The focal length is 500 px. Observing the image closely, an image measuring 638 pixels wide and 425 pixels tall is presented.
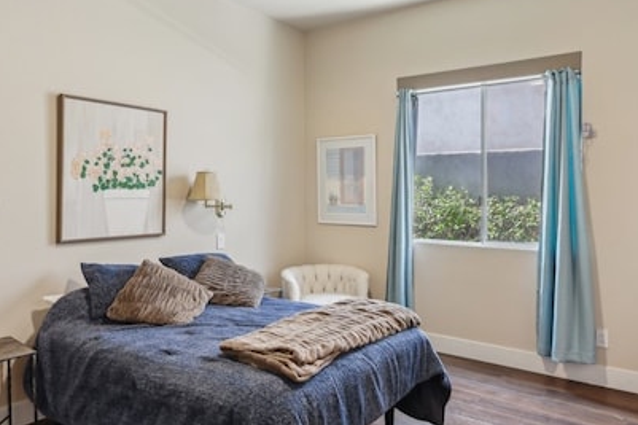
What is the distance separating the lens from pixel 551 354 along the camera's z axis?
12.2 feet

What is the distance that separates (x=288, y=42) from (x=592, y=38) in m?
2.67

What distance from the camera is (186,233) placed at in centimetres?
392

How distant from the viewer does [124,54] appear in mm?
3432

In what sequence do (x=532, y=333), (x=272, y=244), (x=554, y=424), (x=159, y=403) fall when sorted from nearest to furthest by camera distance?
1. (x=159, y=403)
2. (x=554, y=424)
3. (x=532, y=333)
4. (x=272, y=244)

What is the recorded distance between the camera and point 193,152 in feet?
13.0

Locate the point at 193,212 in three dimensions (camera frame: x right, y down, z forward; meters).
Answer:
(-1.00, 0.00, 3.97)

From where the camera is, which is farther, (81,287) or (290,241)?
(290,241)

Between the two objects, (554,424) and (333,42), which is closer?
(554,424)

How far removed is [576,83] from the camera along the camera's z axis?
3.59 m

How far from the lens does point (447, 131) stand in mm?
4372

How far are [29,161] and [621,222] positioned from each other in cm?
391

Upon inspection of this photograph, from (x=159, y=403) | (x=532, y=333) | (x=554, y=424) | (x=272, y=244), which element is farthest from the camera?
(x=272, y=244)

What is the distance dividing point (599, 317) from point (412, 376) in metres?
1.76

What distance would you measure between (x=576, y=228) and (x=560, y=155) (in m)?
0.54

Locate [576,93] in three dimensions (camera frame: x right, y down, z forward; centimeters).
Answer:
(186, -86, 359)

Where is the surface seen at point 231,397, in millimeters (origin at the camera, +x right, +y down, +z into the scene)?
(-342, 718, 1977)

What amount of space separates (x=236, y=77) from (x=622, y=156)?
3.07 metres

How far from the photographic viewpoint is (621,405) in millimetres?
3312

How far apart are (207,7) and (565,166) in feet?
9.95

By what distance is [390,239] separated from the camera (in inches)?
175

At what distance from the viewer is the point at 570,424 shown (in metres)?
3.05
